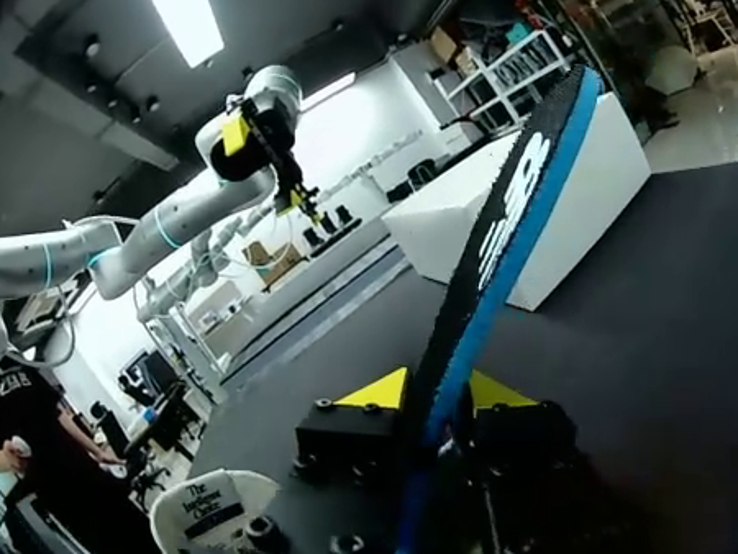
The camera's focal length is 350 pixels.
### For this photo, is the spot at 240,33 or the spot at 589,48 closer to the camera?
the spot at 589,48

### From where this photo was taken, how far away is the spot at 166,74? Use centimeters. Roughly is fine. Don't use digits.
two hundred eighty-three centimetres

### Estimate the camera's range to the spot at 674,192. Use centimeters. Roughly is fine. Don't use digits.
thirty centimetres

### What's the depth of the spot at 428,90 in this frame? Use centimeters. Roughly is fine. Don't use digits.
four hundred fifty-one centimetres

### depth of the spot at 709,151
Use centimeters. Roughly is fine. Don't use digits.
one hundred thirty-eight centimetres

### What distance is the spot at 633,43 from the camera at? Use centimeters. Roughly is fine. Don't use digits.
two hundred ninety-seven centimetres

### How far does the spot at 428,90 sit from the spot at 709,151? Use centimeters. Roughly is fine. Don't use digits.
three hundred ninety-seven centimetres

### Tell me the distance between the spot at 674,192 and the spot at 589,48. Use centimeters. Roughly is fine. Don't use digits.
three hundred two centimetres

